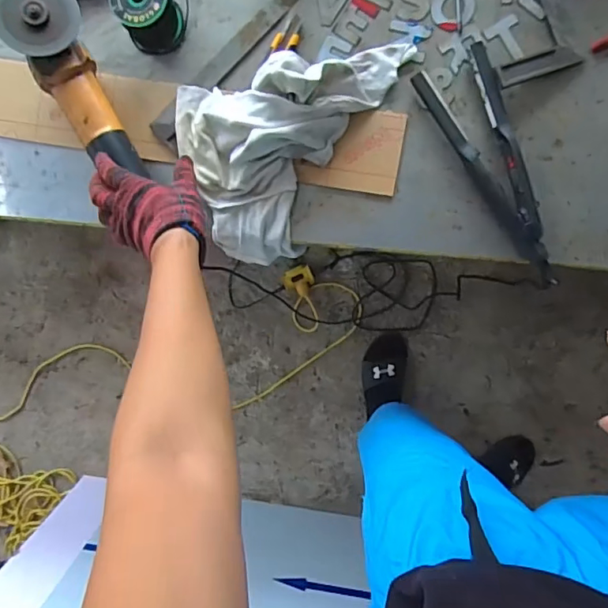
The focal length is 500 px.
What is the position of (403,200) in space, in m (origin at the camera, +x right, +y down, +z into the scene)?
(0.127, -0.133, 0.647)

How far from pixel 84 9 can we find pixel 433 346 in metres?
1.11

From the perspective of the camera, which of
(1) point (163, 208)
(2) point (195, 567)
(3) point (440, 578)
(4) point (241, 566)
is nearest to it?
(2) point (195, 567)

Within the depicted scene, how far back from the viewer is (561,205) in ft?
2.07

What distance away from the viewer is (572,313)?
132.5cm

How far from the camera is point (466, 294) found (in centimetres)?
136.8

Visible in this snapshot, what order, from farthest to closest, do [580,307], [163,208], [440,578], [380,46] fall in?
[580,307]
[380,46]
[163,208]
[440,578]

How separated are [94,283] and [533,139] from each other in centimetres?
121.2

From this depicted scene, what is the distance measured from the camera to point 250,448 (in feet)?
4.76

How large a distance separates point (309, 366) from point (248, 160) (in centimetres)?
89.6

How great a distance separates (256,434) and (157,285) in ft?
3.46

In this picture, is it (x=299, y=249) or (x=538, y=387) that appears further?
(x=538, y=387)

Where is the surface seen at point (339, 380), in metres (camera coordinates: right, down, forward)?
(0.100, 0.214, 1.430)

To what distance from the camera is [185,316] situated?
1.462ft

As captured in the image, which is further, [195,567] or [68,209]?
[68,209]

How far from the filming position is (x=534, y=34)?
0.62 m

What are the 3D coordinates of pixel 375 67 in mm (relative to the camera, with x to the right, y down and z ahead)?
(88, -294, 623)

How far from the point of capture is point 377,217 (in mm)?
647

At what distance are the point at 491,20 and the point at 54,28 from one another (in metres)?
0.52

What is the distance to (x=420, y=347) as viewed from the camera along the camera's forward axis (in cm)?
140.6

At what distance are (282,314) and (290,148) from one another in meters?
0.83

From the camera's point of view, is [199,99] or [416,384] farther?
[416,384]

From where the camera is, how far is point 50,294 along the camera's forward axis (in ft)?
4.86
